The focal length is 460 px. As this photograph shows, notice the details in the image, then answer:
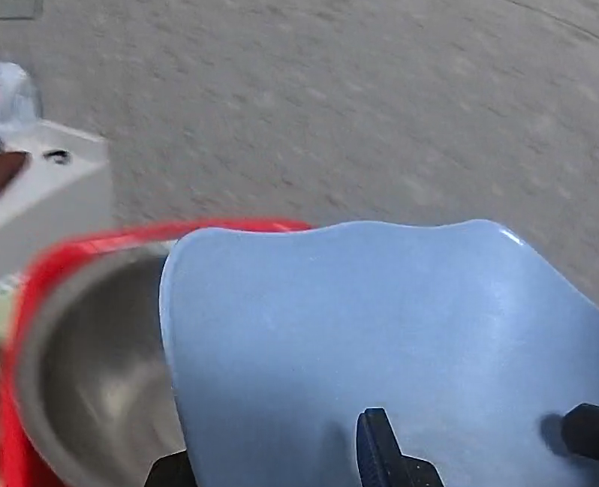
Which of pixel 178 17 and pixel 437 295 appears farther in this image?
pixel 178 17

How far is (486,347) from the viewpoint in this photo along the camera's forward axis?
0.18 m

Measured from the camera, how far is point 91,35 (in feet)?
2.07

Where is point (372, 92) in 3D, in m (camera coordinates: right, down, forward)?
(0.080, -0.168, 0.492)

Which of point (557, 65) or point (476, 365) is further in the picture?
point (557, 65)

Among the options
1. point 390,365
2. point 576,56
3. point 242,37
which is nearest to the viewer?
point 390,365

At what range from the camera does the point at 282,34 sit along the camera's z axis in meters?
0.50

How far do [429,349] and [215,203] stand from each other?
1.760 ft

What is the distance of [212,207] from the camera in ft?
2.21

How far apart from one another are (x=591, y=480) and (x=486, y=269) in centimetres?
10.7

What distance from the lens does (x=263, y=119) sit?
0.57 m

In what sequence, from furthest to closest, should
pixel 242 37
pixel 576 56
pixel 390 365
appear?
pixel 242 37
pixel 576 56
pixel 390 365

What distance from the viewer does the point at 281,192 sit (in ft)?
2.01

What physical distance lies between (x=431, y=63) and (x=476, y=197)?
0.513ft

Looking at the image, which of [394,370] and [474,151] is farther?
[474,151]

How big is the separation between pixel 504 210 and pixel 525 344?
0.33 meters

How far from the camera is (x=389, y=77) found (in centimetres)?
47.6

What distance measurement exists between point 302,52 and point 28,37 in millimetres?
566

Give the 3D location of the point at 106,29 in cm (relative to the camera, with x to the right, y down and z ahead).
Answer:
(-28.8, -33.4, 61.2)

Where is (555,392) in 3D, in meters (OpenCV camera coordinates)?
(0.116, 0.064, 0.178)

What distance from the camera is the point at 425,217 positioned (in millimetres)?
537

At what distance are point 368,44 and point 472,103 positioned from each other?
12.7 cm

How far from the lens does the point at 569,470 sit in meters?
0.16
